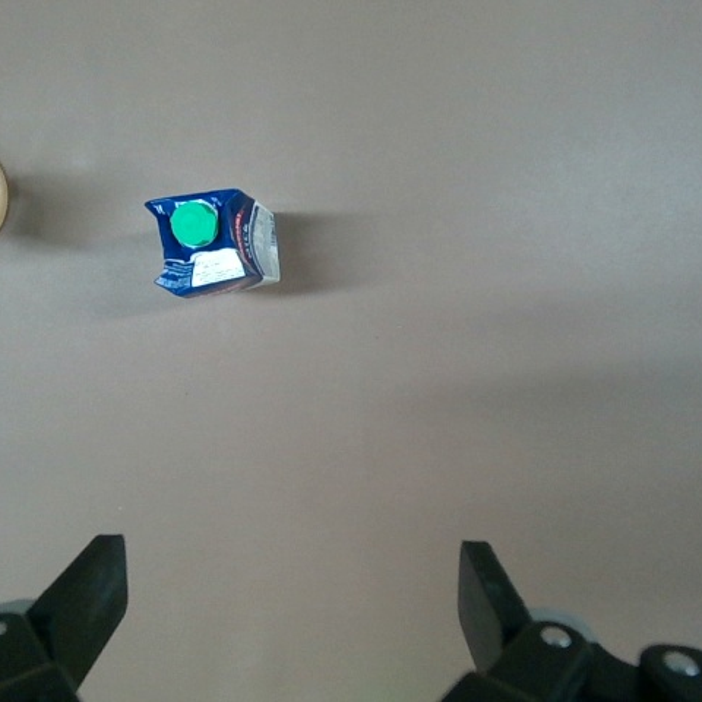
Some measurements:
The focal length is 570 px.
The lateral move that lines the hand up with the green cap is nine centimetres to the left.
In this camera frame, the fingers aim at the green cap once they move up.
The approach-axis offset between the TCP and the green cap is twenty-five centimetres.
